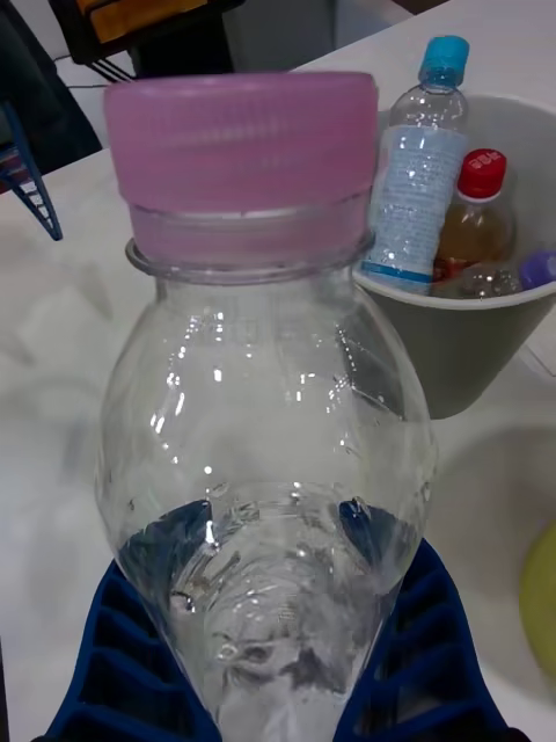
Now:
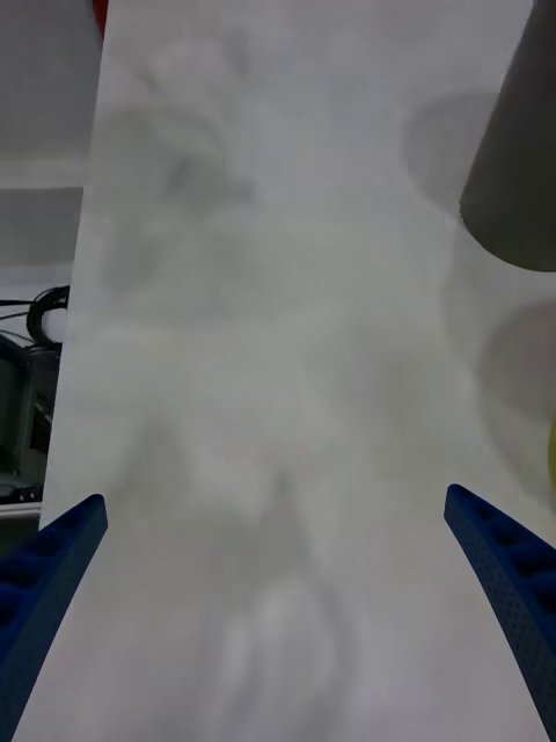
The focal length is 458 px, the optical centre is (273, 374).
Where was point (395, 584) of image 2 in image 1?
out of view
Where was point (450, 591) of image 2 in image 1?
out of view
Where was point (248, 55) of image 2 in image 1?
[103, 289]
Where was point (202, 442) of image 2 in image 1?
out of view
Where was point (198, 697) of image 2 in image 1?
out of view
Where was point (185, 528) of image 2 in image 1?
out of view
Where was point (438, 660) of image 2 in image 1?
out of view
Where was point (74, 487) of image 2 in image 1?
out of view
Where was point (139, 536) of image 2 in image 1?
out of view
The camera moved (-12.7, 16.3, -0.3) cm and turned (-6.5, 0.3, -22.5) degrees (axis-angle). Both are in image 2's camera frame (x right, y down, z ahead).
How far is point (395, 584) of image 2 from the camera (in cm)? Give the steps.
Same point in image 1: out of view, so can't triangulate
Depth by eye ≈ 34.7 cm
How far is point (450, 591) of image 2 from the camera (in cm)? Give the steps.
Same point in image 1: out of view, so can't triangulate
Depth by eye ≈ 34.6 cm
